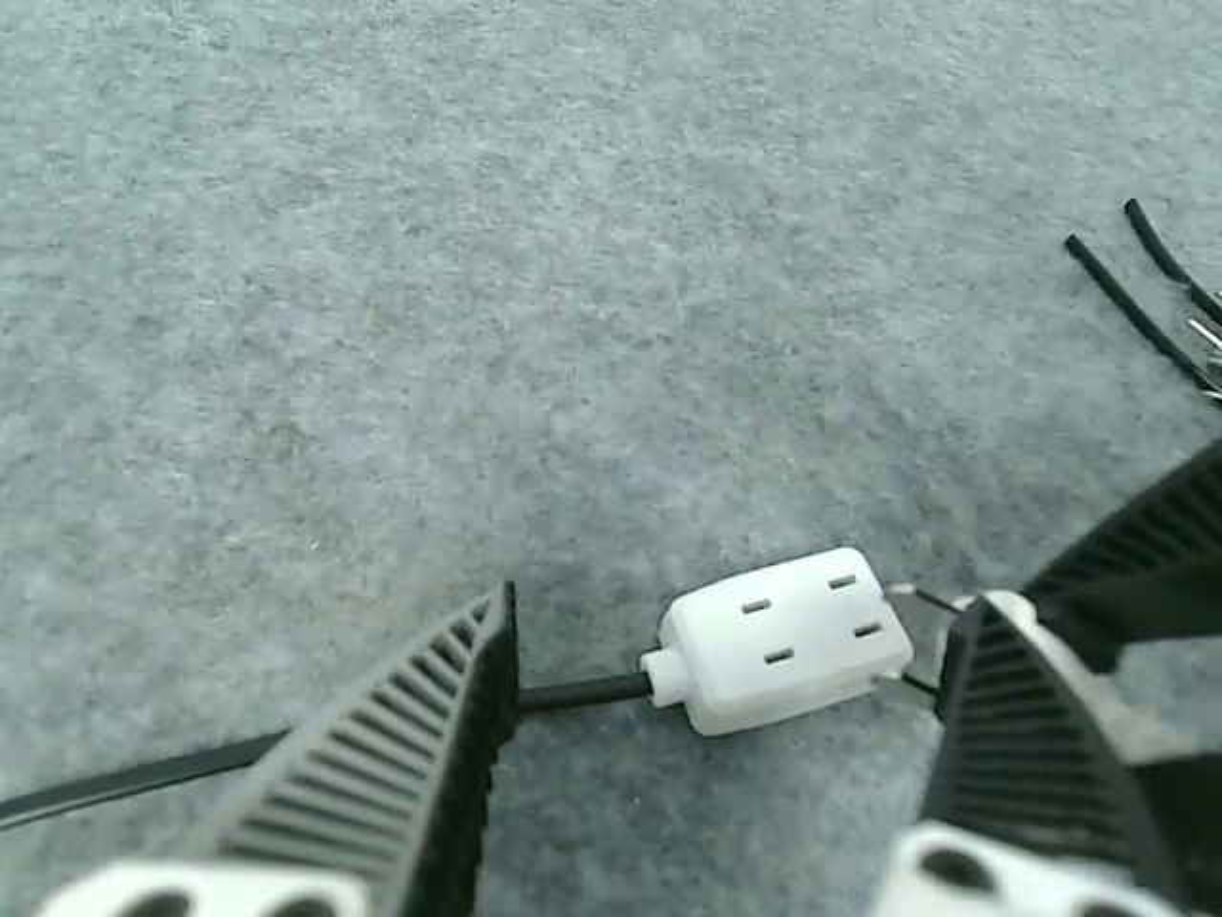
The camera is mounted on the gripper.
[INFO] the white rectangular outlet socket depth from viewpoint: 15.7 centimeters
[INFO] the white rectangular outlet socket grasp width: 2.8 centimeters
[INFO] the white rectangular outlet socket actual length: 4.7 centimeters
